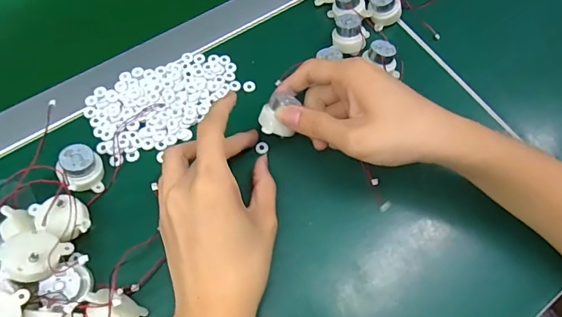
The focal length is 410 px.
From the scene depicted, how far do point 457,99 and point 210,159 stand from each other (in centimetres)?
24.9

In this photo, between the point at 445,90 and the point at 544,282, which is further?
the point at 445,90

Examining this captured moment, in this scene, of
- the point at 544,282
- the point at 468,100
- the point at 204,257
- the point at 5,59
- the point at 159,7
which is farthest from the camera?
the point at 159,7

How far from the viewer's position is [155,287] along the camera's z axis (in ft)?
1.029

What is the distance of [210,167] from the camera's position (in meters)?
0.263

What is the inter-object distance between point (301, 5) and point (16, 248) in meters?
0.313

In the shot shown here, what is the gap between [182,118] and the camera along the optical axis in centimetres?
35.8

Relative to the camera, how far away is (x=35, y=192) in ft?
1.118

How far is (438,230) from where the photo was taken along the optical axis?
1.059ft

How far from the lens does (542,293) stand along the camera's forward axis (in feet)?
0.998

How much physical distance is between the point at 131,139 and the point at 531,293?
34.0 centimetres

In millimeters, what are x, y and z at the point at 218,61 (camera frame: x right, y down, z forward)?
(-58, -90, 387)

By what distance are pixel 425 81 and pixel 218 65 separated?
0.201m

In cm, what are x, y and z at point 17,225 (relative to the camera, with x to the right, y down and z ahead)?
(-18.2, 4.6, 30.3)

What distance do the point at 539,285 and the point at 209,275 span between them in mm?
247

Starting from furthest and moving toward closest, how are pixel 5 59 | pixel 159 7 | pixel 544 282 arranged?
pixel 159 7
pixel 5 59
pixel 544 282

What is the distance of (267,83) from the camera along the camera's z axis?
14.93 inches

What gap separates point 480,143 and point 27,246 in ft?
1.011

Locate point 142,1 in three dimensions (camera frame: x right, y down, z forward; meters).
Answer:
(-0.309, -0.351, 0.939)

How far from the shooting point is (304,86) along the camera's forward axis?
33.1cm

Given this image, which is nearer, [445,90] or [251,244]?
[251,244]

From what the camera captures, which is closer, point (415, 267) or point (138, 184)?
point (415, 267)

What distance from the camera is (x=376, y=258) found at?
32.1 centimetres
